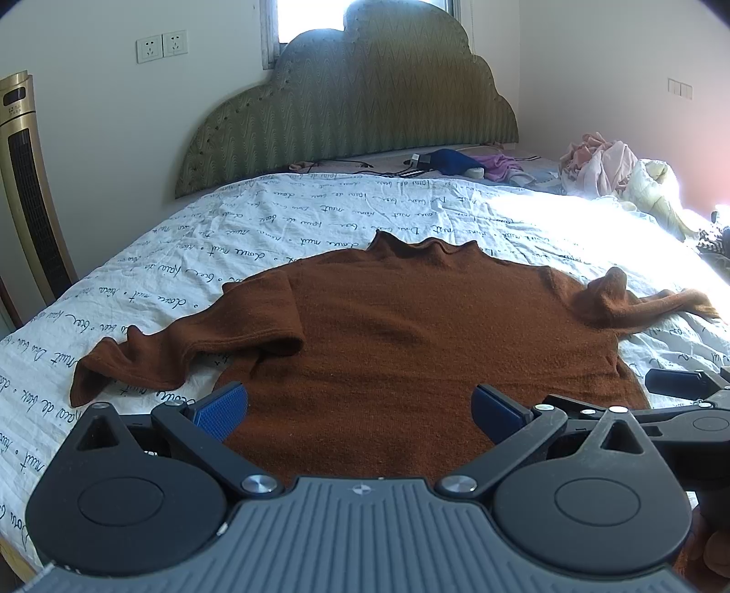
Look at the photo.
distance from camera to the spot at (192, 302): 0.380 meters
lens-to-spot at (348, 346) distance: 0.324 meters
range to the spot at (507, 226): 0.589 meters
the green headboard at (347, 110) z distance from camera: 1.182 meters
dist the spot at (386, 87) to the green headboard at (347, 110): 0.229 meters
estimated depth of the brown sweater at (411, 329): 0.342 meters
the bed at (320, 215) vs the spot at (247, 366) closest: the spot at (247, 366)
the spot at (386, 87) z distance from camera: 1.225 meters
